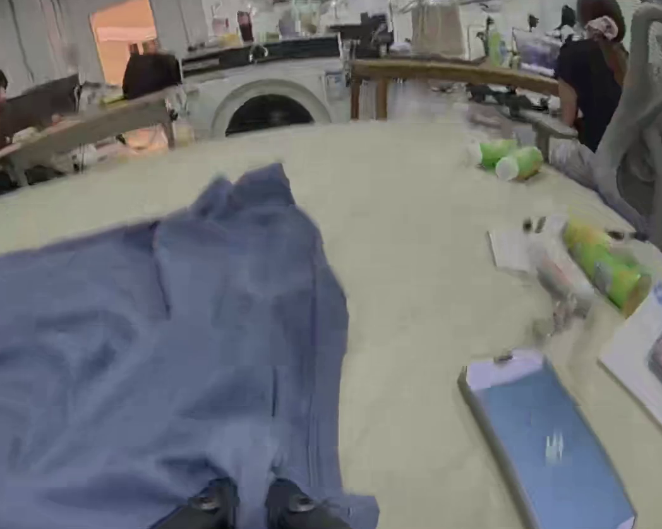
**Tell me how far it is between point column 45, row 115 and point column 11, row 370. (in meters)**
1.507 meters

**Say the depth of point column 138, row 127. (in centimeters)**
120.1 centimeters

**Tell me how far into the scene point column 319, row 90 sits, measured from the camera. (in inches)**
49.0 inches

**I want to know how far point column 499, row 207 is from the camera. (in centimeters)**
48.2 centimeters

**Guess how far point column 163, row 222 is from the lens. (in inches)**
14.8 inches

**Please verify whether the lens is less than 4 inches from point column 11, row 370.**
no

